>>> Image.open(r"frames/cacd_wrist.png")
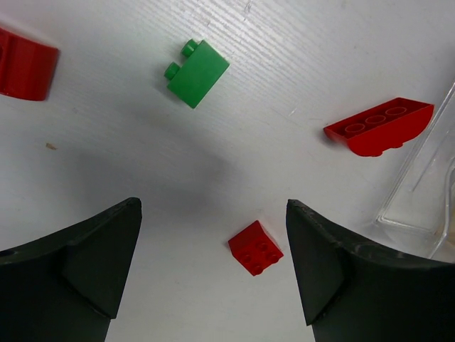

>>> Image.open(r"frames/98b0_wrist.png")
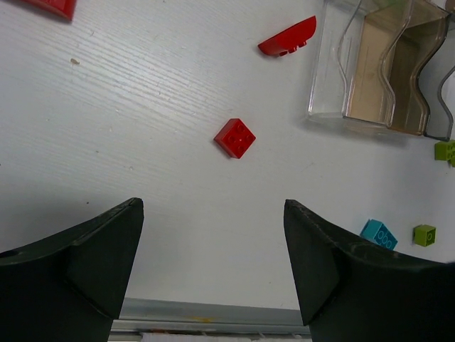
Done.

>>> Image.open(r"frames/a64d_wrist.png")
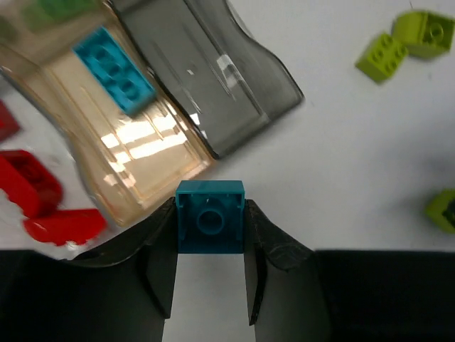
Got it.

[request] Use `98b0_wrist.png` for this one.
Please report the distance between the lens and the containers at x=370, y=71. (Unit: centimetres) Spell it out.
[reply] Forty centimetres
